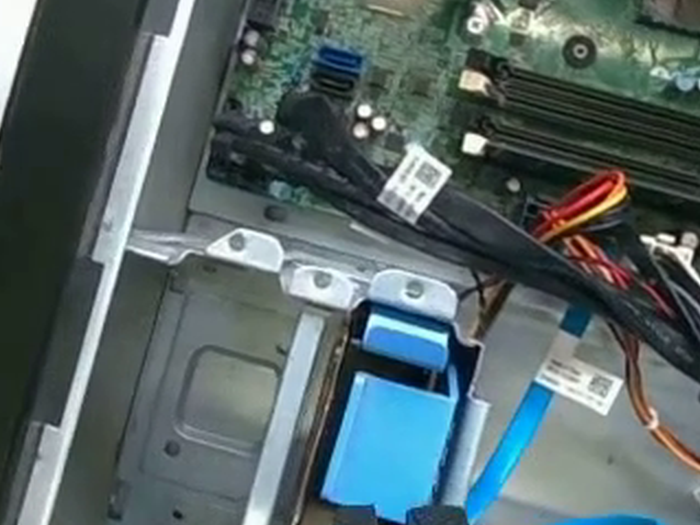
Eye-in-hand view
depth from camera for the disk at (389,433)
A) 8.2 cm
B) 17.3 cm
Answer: B) 17.3 cm
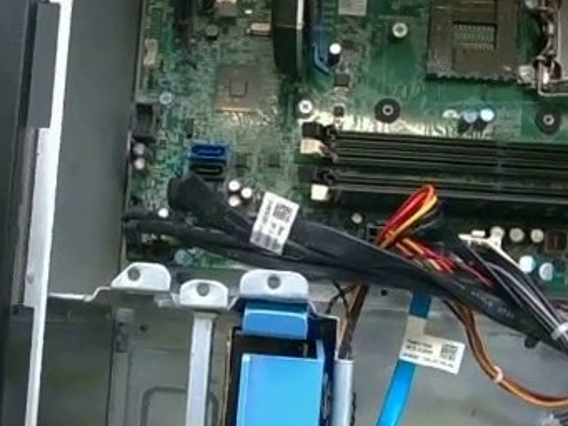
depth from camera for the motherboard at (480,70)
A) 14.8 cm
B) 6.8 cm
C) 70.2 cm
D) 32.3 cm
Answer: D) 32.3 cm
